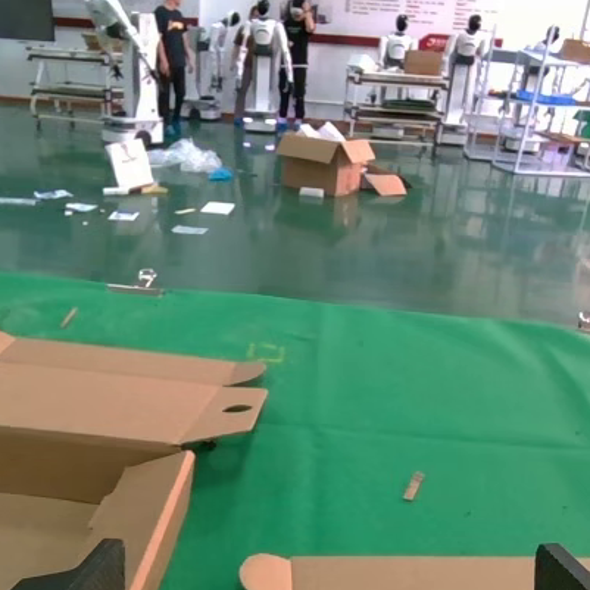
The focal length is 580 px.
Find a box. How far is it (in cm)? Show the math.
Location: (324, 165)
Endpoints: (283, 162), (361, 168)
Span in the image = √((361 - 283)² + (168 - 162)²) = 78 px
Real span ≈ 55.3 cm
Depth = focal length · real span / span in the image = 580 · 55.3 / 78 = 411.2 cm
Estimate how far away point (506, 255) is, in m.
3.337
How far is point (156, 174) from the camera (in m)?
4.266
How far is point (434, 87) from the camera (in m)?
4.977
